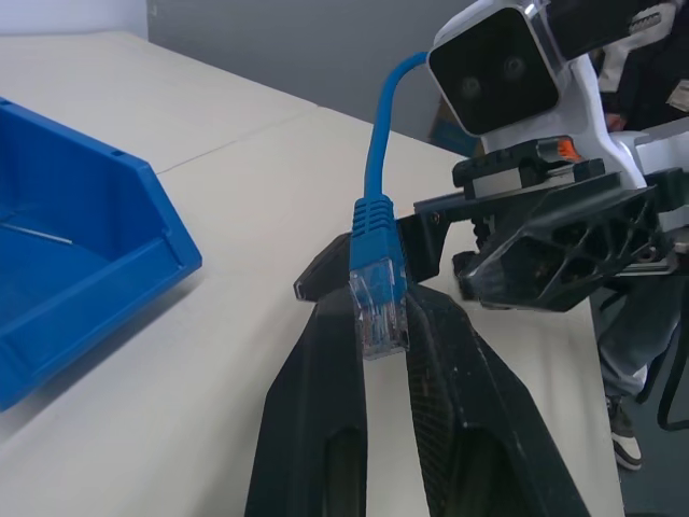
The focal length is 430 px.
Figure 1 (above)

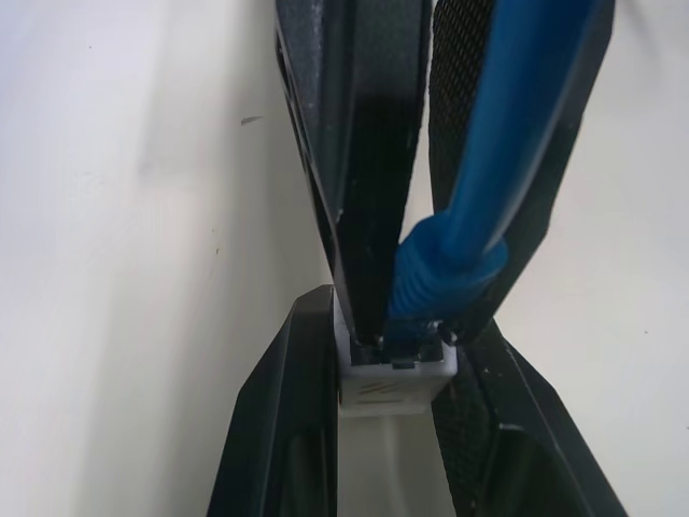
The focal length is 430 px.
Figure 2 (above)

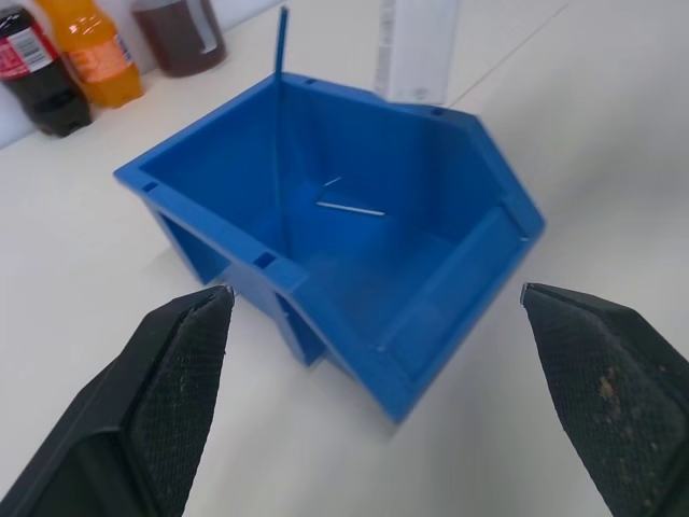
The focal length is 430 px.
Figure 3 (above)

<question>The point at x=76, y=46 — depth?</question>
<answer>461 mm</answer>
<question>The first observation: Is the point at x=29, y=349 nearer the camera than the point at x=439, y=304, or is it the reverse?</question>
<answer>The point at x=439, y=304</answer>
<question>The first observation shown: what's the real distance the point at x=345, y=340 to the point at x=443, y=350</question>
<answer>16 mm</answer>
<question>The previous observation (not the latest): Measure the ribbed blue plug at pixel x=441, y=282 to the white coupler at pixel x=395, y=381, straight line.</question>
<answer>24 mm</answer>
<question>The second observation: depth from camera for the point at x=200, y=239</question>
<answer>123 mm</answer>
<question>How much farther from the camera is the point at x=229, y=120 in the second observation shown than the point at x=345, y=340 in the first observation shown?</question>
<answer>71 mm</answer>
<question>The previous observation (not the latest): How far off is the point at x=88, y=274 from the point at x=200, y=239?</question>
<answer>32 mm</answer>
